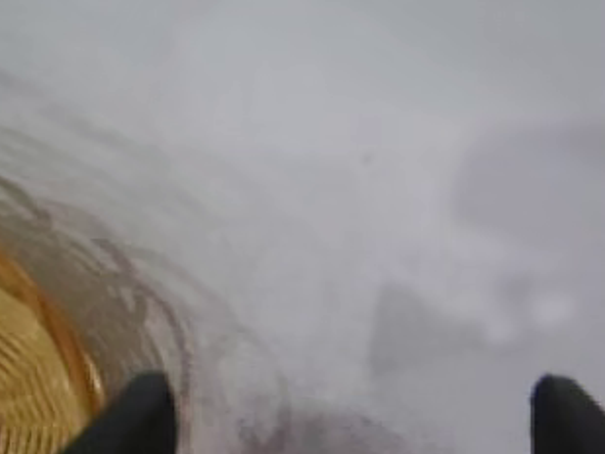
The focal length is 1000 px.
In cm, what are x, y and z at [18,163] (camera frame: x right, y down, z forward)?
(-7.2, -1.6, 25.9)

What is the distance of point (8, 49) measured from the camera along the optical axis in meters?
0.262

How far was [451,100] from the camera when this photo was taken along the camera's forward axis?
0.226 meters

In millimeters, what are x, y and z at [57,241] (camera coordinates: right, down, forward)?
(-61, 4, 254)

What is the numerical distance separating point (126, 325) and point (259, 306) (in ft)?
0.113

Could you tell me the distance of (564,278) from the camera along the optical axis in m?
0.215

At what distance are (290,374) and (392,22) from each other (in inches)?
3.35

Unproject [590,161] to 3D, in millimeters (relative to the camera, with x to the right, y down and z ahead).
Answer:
(63, -14, 215)

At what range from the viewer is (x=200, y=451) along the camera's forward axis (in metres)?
0.239

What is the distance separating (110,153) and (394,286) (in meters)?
0.079

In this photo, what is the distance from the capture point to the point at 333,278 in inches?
9.11

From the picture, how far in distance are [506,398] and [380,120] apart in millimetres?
68

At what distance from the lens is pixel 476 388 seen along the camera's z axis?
220 mm

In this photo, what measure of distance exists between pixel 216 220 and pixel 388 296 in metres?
0.046

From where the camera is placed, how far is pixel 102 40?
0.833 ft

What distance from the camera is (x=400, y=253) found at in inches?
8.92

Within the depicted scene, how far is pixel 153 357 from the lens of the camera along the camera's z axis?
0.801 ft

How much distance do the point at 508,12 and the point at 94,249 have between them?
4.51 inches
